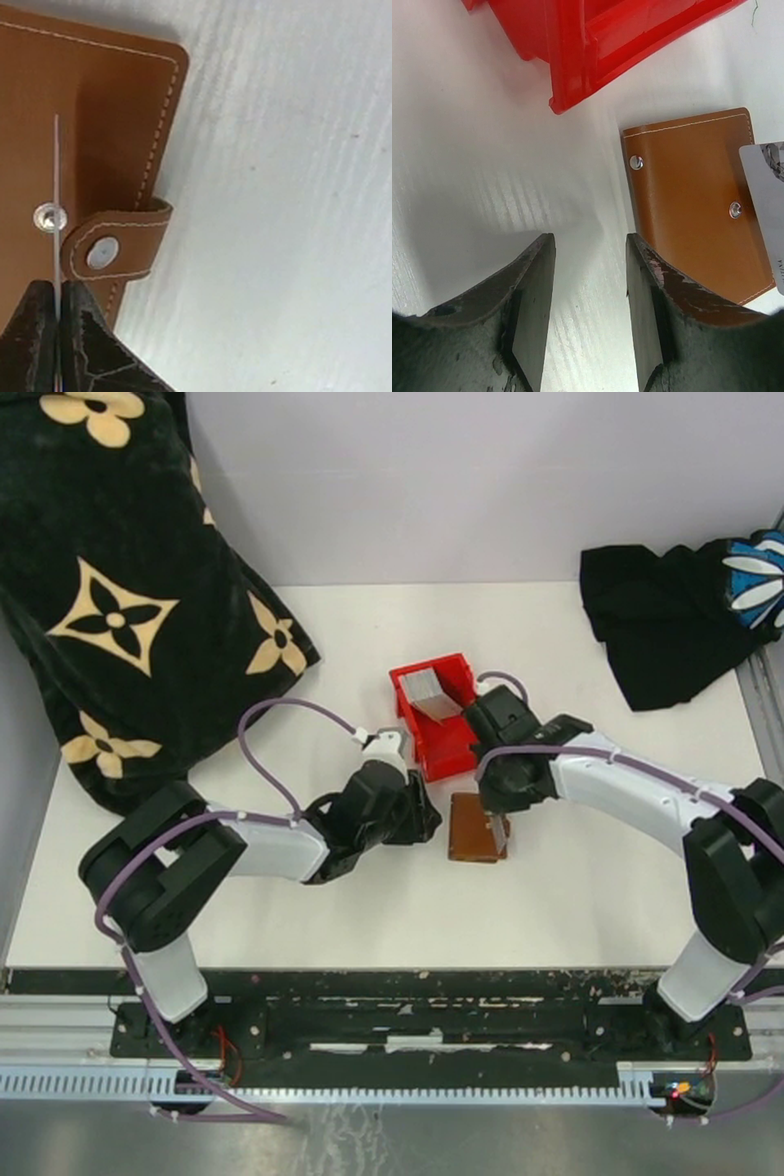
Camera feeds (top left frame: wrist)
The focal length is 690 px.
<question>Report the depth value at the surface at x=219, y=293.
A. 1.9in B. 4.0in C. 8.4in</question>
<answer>C</answer>
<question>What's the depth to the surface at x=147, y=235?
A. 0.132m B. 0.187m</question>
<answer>B</answer>
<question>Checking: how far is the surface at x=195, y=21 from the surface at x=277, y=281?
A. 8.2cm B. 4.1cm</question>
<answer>A</answer>
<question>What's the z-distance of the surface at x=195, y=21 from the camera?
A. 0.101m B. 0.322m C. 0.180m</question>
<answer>C</answer>
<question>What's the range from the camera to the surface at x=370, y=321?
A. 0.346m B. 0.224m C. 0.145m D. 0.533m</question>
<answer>B</answer>
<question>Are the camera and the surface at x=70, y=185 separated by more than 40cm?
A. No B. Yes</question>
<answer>A</answer>
